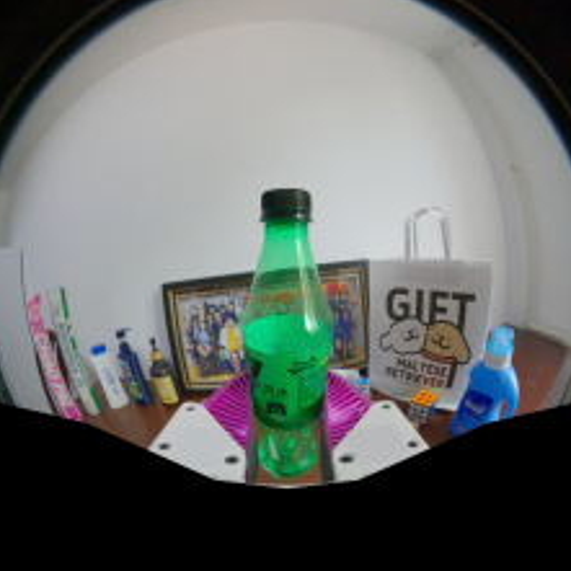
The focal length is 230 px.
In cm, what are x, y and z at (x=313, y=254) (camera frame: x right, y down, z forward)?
(8.6, -9.4, 67.9)

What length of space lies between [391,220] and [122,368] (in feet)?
3.174

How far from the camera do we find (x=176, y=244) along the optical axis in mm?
645

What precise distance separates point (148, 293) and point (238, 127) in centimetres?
63.0

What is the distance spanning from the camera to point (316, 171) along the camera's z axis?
0.647 m

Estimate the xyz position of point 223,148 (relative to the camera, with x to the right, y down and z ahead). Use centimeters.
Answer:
(-20.2, -44.4, 61.6)

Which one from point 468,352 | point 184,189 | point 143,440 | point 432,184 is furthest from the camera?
point 432,184

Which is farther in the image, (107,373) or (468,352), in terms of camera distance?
(107,373)

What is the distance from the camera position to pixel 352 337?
64.7 cm

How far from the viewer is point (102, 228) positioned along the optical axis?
61.2cm

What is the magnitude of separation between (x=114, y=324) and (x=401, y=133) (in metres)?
1.316

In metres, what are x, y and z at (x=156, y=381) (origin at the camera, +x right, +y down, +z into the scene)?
(-0.364, 0.269, 0.517)

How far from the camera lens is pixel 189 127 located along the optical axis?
0.593 metres

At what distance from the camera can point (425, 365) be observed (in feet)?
1.371

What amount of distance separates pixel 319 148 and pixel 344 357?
670mm

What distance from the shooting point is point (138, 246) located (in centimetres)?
63.5

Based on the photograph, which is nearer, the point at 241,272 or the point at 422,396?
the point at 422,396

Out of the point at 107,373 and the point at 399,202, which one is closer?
the point at 107,373

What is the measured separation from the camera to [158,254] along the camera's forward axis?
2.112 ft

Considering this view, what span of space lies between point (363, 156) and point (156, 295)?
2.743ft

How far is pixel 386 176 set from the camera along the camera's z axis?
0.660 meters

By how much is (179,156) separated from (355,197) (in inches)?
23.79

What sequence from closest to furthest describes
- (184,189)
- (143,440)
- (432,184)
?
(143,440), (184,189), (432,184)
